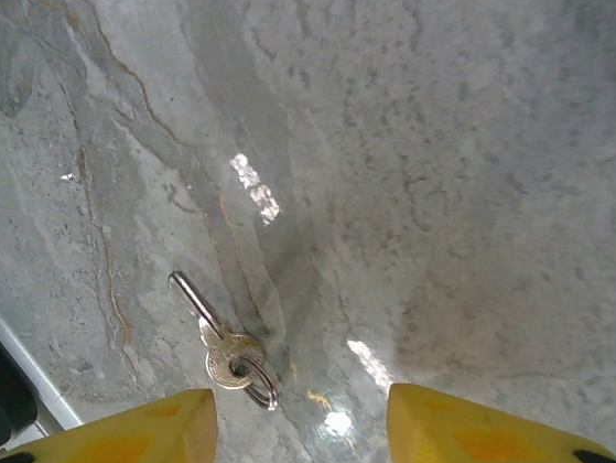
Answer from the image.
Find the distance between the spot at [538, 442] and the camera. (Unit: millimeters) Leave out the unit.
65
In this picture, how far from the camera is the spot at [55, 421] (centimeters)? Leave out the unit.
13.5
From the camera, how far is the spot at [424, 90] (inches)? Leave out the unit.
3.4
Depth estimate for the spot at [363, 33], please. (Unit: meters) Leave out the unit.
0.086
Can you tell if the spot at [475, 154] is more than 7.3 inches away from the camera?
No.
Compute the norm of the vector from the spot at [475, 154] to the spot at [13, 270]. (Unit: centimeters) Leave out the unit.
12.6
